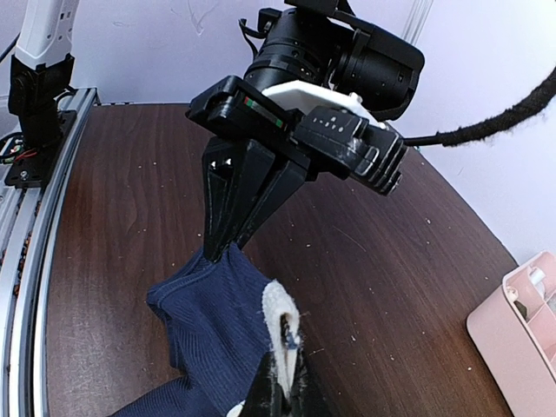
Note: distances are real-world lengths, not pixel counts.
point (80, 171) / point (492, 260) distance: 26.1 in
which nearer point (80, 171) or point (355, 384): point (355, 384)
point (256, 165) depth estimate: 6.6 in
